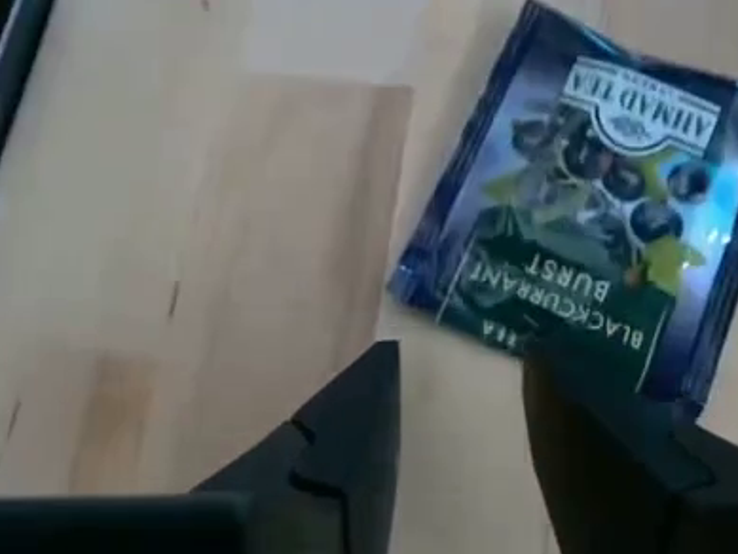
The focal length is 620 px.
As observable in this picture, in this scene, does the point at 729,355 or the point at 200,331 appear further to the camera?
the point at 200,331

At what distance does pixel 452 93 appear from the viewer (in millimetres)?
146

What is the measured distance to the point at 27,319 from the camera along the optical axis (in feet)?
0.48

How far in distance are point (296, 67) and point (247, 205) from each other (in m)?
0.04

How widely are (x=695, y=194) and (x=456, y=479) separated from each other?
0.08m

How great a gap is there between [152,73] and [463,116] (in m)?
0.08

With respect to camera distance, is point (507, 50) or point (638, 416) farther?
point (507, 50)

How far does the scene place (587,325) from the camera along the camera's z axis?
4.76 inches

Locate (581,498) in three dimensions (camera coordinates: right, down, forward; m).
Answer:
(0.027, 0.028, 0.078)

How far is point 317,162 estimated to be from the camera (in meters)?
0.15

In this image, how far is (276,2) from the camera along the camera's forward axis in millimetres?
161

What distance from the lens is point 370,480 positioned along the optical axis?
72 millimetres

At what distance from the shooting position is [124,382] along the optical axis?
141mm

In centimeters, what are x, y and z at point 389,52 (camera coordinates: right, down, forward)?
(0.5, -5.6, 15.2)

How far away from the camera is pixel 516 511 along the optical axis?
0.12 meters

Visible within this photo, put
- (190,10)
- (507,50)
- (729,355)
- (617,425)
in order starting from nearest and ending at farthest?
1. (617,425)
2. (729,355)
3. (507,50)
4. (190,10)
